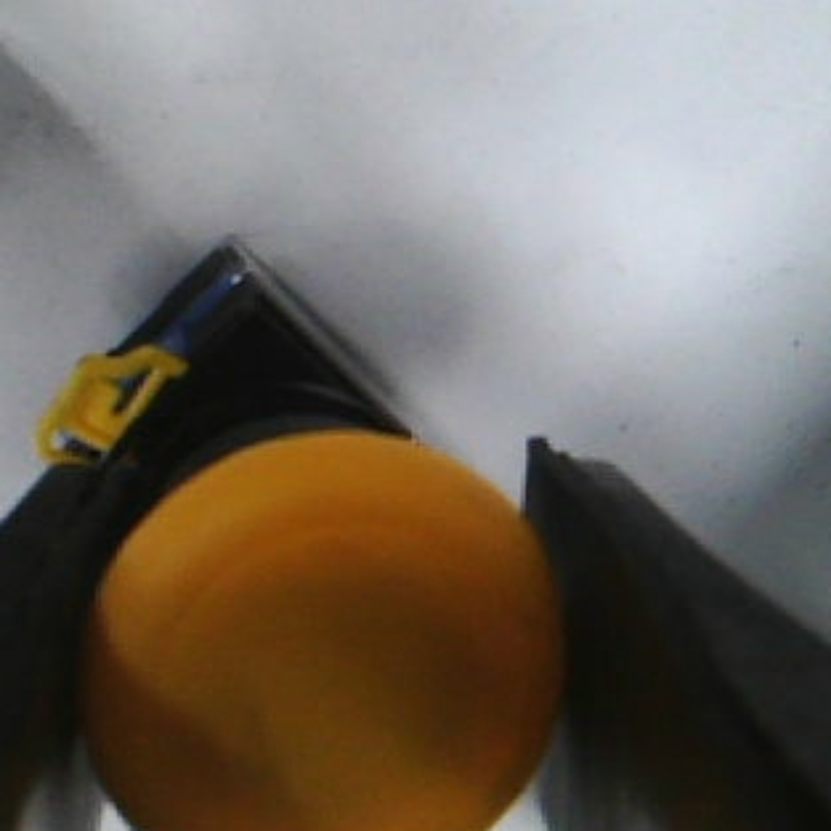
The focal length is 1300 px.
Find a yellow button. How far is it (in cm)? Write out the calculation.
Location: (322, 667)
Edges: (86, 667), (561, 667)
Size in the image = 561 - 86 = 475 px
Physical size: about 3.7 cm
Depth = focal length * physical size / size in the image = 1300 * 3.7 / 475 = 10.1 cm
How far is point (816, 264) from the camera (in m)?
0.18
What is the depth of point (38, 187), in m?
0.16
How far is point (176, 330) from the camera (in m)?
0.14
